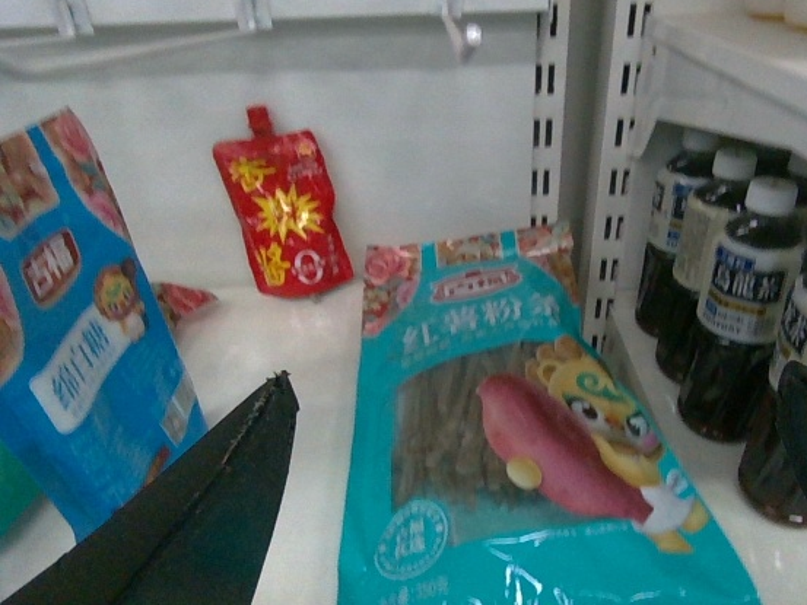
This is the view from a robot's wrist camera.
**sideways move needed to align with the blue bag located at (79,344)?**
left: 20.3 cm

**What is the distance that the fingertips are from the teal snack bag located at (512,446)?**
25.0 cm

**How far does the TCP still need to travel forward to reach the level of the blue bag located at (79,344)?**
15.4 cm

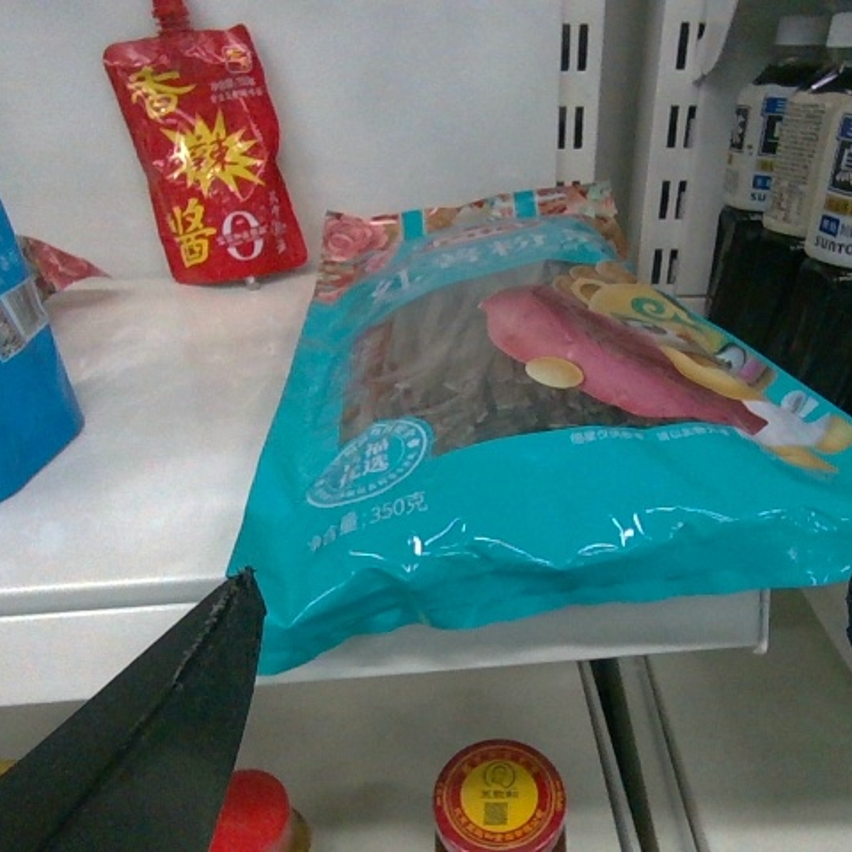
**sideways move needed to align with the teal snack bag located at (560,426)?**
right: 1.5 cm

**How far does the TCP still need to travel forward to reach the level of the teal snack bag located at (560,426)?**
12.0 cm

